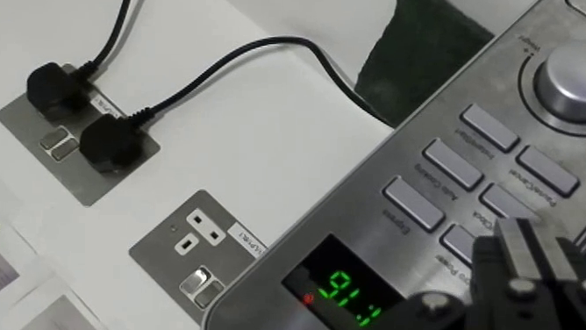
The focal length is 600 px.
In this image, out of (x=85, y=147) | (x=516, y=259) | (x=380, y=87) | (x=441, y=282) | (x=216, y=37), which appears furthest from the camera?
(x=216, y=37)

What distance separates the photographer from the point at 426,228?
203 mm

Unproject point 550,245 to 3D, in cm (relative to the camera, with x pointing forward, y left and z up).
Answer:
(14.5, -6.6, -2.0)

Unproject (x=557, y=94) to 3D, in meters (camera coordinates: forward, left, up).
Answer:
(0.214, -0.099, 0.027)

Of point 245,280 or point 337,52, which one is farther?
point 337,52

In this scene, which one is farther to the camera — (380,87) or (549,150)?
(380,87)

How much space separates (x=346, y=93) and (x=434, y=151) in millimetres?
338

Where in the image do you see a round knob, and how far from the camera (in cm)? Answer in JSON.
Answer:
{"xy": [581, 81], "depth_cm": 21.3}

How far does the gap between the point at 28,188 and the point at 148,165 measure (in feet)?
0.358

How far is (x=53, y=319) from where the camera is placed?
53.2cm

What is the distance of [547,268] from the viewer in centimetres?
13.1

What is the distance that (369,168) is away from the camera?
0.217 m

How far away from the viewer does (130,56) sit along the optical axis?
0.654 meters

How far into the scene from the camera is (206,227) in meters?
0.552

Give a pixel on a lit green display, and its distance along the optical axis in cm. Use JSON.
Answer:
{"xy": [344, 286], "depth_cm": 19.7}

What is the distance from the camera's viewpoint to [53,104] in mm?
616

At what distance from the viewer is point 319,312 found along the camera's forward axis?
194 millimetres

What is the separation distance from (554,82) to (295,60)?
419 mm

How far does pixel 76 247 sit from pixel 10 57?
0.232 meters
